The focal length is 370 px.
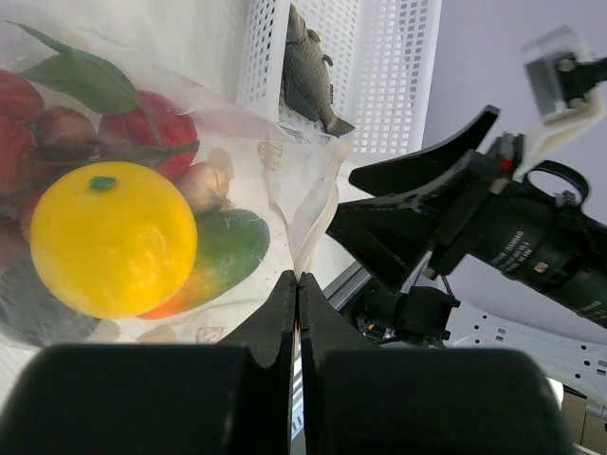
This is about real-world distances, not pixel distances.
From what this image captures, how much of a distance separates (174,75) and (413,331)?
0.441m

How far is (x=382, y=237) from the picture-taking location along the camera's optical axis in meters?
0.244

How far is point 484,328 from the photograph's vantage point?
1.674 feet

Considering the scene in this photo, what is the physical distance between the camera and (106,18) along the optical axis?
296 mm

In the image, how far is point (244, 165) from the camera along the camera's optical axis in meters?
0.276

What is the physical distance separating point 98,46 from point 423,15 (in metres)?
0.403

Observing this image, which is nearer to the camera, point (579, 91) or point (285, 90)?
point (579, 91)

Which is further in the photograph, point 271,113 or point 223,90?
point 223,90

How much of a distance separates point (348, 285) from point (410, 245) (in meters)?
0.361

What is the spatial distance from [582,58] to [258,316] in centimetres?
18.9

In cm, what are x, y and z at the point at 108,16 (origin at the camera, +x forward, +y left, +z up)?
(29.7, 16.0, 17.4)

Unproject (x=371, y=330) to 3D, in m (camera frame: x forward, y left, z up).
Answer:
(0.612, -0.110, -0.165)

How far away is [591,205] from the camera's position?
59.5 cm

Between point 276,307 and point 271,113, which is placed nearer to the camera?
point 276,307

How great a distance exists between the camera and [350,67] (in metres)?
0.520

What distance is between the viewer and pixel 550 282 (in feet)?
0.728

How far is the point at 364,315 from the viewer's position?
23.99 inches

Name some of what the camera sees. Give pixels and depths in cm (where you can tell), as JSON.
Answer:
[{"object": "dark toy fish", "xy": [308, 71], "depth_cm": 41.1}, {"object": "yellow ball", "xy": [112, 237]}, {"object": "pale zipper", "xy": [327, 194]}]
